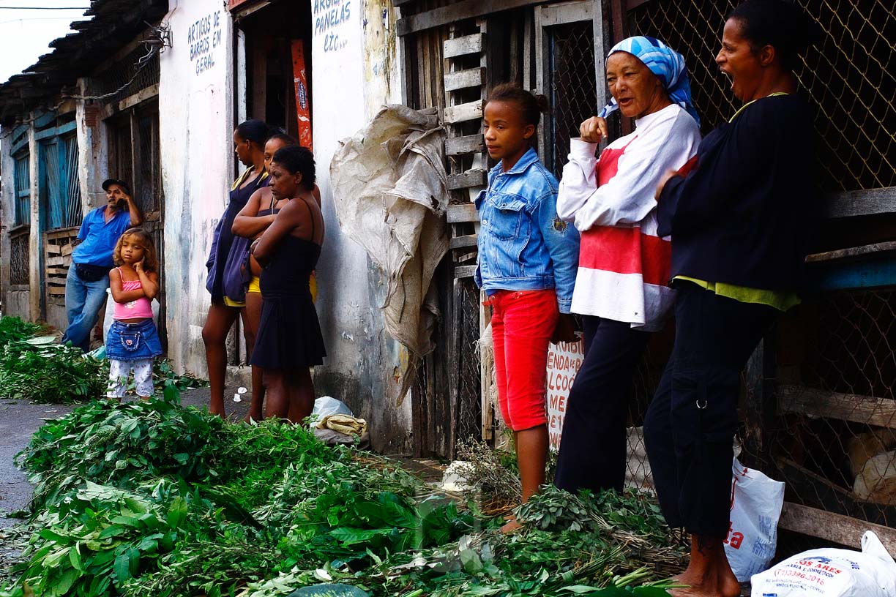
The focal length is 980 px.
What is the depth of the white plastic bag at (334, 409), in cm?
643.8
